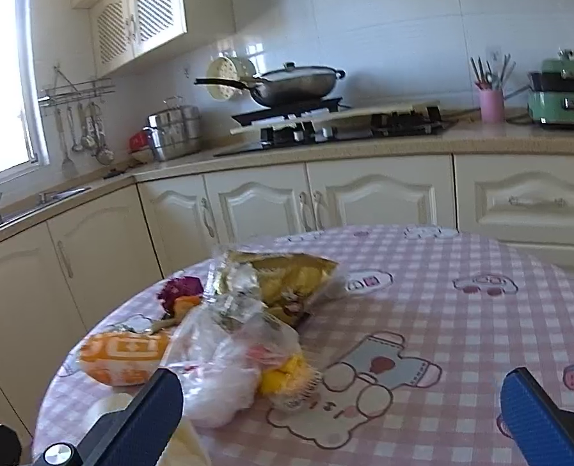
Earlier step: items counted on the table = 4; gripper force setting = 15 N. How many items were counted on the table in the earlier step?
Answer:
The earlier step counted 4 items on the table.
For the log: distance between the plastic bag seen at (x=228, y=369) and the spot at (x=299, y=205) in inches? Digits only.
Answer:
36.0
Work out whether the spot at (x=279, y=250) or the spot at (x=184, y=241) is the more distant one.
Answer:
spot at (x=184, y=241)
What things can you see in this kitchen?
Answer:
There is a table with a patterned cloth, some plastic bags and packages, white cabinets, a stove, a lidded pan, a metal pot, hanging utensils and a pink cup.
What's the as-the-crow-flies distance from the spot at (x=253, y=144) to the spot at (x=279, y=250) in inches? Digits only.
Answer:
36.9
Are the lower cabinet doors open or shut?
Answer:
They are shut.
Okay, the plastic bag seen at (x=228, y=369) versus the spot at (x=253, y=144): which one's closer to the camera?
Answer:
plastic bag seen at (x=228, y=369)
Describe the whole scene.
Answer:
This is a kitchen seen from just above a table covered with a checked, patterned cloth. Plastic bags and wrapped packages are piled on the left part of the table. Behind it are white cabinets and a counter with cookware and a stove.
